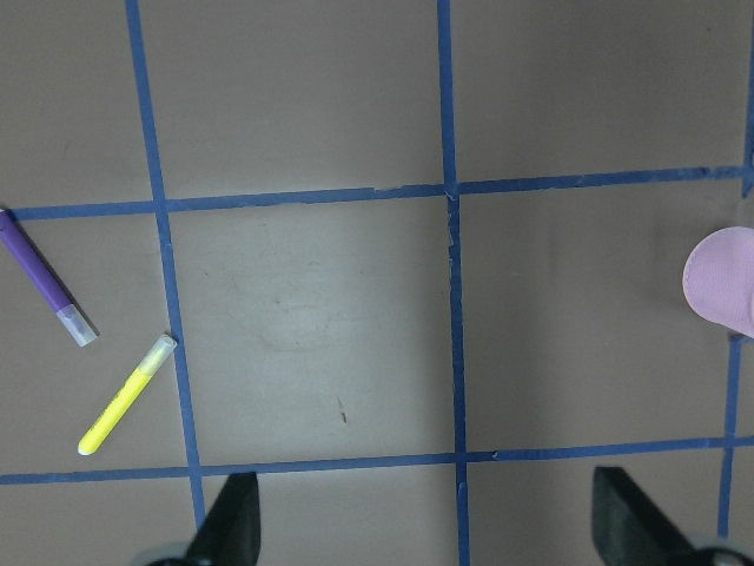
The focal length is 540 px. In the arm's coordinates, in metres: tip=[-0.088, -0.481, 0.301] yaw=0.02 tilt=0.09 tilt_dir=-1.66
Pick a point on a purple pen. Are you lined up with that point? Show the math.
Purple pen: at (12, 236)
Going straight down, the gripper lands at: (398, 284)
Error right in the image ~ -0.318 m
Error up in the image ~ 0.044 m
Image right, in the arm's axes = (cos(yaw), sin(yaw)) = (cos(0.02), sin(0.02)) = (1.000, 0.020)
Image up, in the arm's axes = (-sin(yaw), cos(yaw)) = (-0.020, 1.000)
Move = error right * image right + error up * image up = -0.318 * (1.000, 0.020) + 0.044 * (-0.020, 1.000) = (-0.319, 0.038) m
New position = tip + move = (-0.088, -0.481) + (-0.319, 0.038) = (-0.407, -0.443) m
Distance to move = sqrt((-0.319)**2 + 0.038**2) = 0.321 m
Lined up (within 0.02 m)? 0.321 >= 0.02, so no
